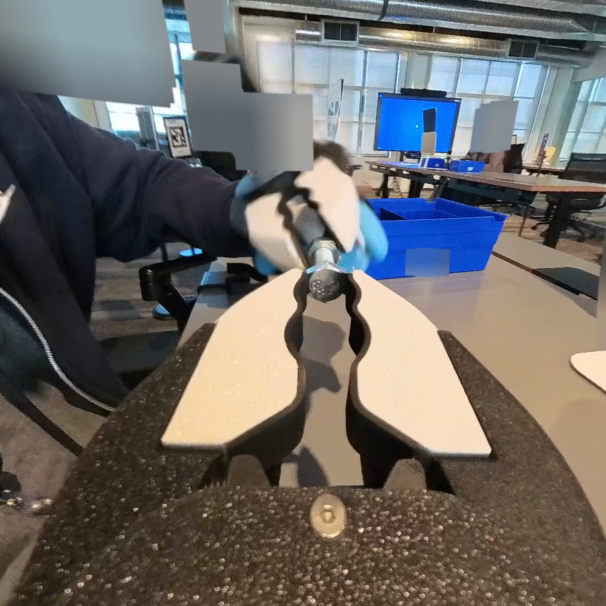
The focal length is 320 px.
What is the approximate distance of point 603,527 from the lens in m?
0.181

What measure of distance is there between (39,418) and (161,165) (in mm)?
285

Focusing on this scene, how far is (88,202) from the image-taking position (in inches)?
13.46

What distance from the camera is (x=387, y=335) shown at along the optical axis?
0.093 m

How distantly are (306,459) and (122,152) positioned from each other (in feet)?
1.231

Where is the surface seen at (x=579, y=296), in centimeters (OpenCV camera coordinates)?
(44.0, -1.2, 47.1)

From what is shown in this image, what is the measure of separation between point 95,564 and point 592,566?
74 mm

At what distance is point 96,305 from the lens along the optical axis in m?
2.078

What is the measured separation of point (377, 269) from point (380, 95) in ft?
16.867

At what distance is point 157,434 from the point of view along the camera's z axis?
0.224ft

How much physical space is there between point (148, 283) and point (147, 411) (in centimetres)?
35.7

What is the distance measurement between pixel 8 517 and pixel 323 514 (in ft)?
0.829

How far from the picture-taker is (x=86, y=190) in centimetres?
34.8

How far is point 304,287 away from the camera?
0.402 feet

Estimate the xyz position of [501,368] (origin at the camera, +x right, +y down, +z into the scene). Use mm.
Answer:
(207, 67, 316)

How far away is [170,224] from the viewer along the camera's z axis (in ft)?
1.280

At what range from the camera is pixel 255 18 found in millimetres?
4841

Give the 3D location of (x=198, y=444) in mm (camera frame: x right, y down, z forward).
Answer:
(-20, 28, 66)
